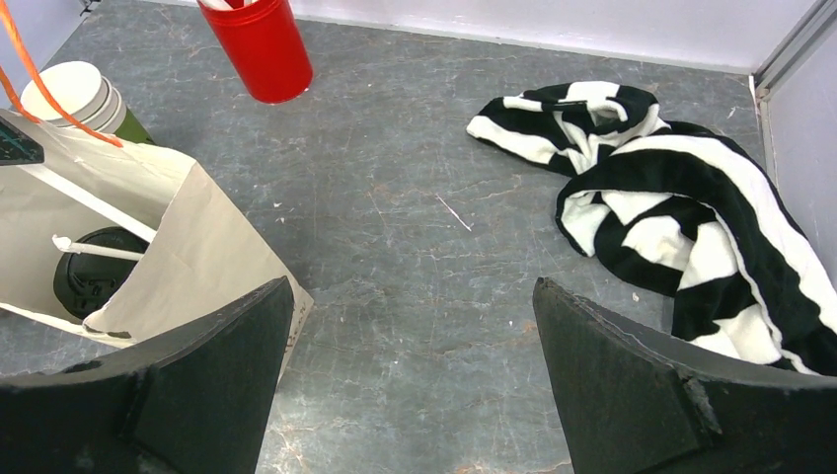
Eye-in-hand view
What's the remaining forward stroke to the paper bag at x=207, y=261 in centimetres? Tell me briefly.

Around 9.3cm forward.

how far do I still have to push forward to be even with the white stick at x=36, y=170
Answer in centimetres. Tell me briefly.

Looks like 16.0cm.

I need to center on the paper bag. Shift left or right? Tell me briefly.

Looks like left.

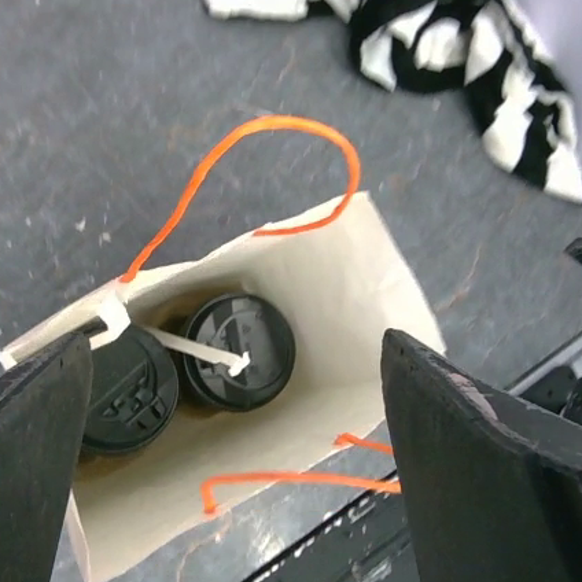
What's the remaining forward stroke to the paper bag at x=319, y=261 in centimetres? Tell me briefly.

Around 17.0cm forward.

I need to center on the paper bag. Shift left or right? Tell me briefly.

Looks like right.

